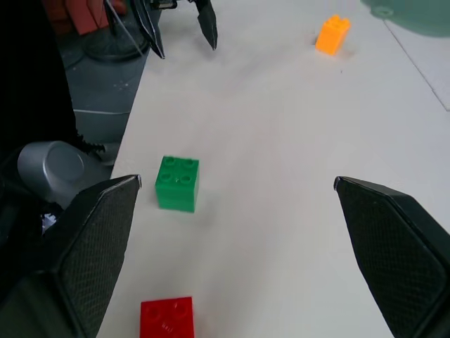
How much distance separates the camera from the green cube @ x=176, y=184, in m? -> 0.210 metres
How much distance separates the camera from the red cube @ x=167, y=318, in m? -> 0.158 metres
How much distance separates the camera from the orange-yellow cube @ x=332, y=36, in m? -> 0.420 metres
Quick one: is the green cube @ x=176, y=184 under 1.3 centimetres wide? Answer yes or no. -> No
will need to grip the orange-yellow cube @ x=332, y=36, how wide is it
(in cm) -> 3.9 centimetres
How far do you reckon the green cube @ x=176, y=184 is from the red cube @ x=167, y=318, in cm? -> 9.1 centimetres
